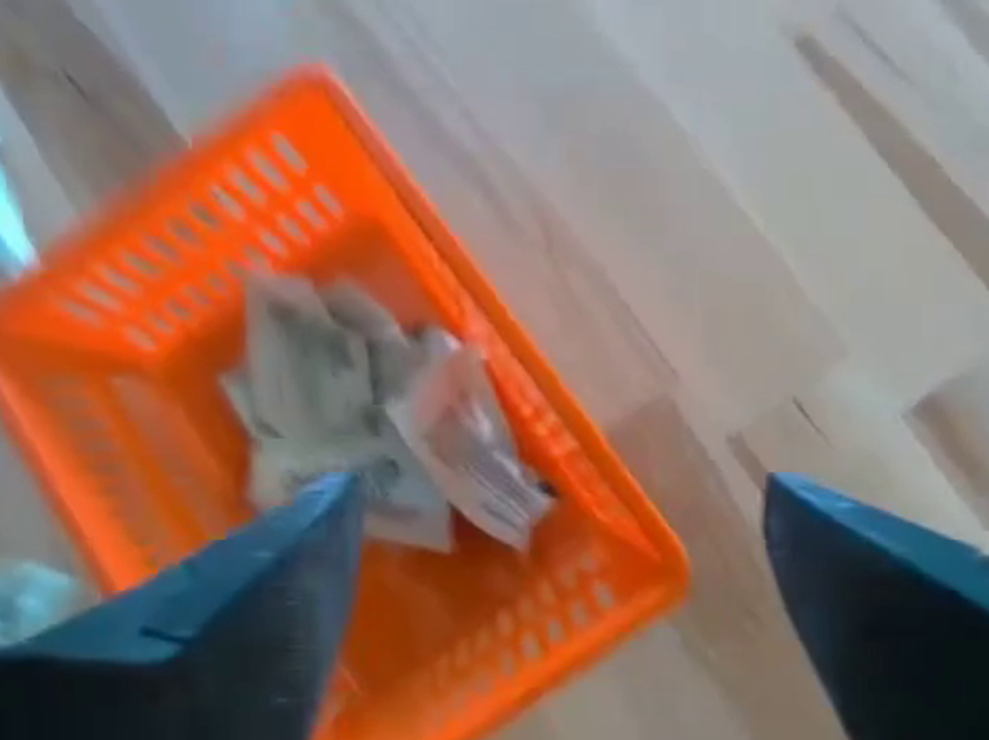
Q: How far does the arm still need to advance before the fingertips are even with the bin at [140, 340]?
A: The bin at [140, 340]: 4.0 inches.
Q: Which way is the bin at [140, 340] from the gripper, left or right?
A: For the bin at [140, 340], it's left.
